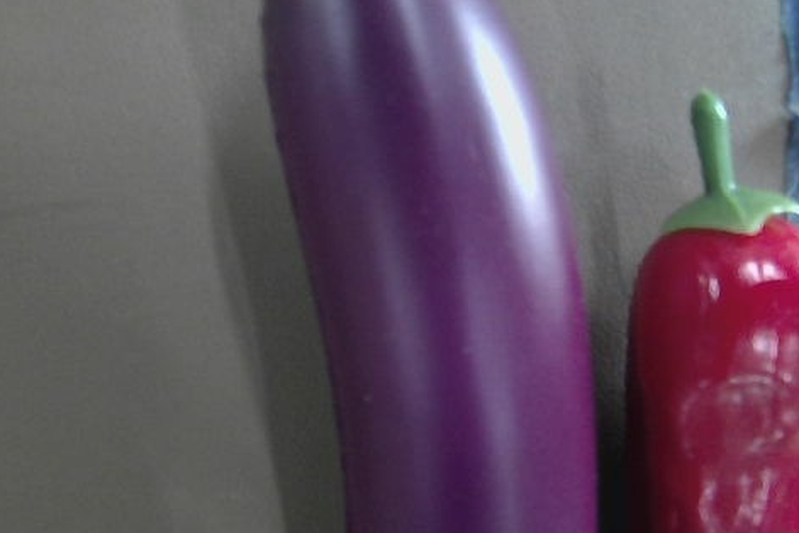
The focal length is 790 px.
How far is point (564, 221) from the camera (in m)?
0.123
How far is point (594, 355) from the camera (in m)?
0.155
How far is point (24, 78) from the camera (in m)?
0.134
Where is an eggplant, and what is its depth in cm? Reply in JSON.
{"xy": [428, 194], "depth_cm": 11.2}
